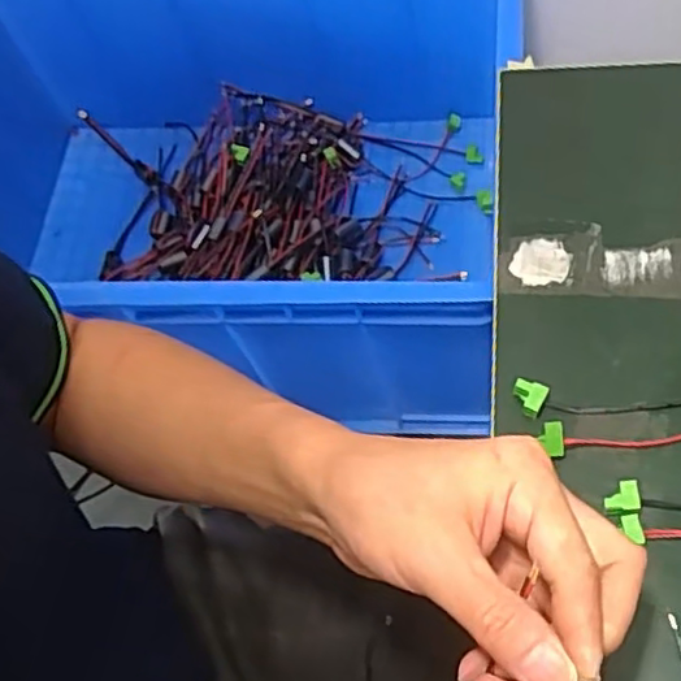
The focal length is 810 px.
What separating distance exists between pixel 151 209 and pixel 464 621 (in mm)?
716

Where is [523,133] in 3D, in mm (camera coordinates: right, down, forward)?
(123, -136, 536)

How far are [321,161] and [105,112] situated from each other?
0.839ft

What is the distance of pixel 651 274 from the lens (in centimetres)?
45.7

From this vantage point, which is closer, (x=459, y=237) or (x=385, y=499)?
(x=385, y=499)

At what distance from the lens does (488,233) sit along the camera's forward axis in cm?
80.5

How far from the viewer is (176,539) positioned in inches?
22.60

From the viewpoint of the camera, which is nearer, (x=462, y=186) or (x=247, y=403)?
(x=247, y=403)

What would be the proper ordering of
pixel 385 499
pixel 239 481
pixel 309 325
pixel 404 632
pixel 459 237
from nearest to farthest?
pixel 385 499 → pixel 239 481 → pixel 404 632 → pixel 309 325 → pixel 459 237

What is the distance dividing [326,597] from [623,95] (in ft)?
1.27

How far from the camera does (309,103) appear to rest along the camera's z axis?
90.5 centimetres

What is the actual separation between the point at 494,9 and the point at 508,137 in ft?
0.99

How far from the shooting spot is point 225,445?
0.39m

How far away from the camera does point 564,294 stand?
462 millimetres

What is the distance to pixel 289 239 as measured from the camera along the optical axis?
32.65 inches

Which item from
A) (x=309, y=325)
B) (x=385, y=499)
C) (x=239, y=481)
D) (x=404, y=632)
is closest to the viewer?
(x=385, y=499)

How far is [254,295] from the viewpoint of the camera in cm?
54.9

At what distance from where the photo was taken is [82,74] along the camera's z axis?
93.0 centimetres

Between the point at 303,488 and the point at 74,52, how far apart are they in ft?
2.33

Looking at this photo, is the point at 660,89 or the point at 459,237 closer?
the point at 660,89

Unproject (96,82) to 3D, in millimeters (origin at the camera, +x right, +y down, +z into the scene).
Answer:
(-246, -266, 935)

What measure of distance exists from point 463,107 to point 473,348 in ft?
1.36

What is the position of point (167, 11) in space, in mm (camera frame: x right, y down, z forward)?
(-157, -311, 846)
